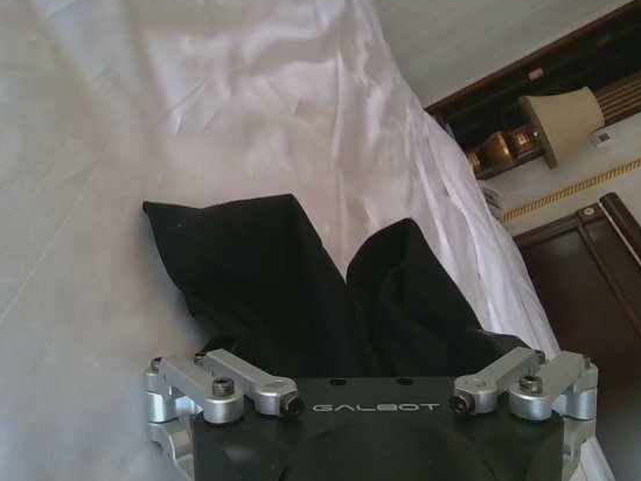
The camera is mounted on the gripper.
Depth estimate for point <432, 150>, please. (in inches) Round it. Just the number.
55
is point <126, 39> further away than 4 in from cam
yep
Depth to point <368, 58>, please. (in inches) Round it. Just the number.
35
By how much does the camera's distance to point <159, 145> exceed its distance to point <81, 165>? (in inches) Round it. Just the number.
2
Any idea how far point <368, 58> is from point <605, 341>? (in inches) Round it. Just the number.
63
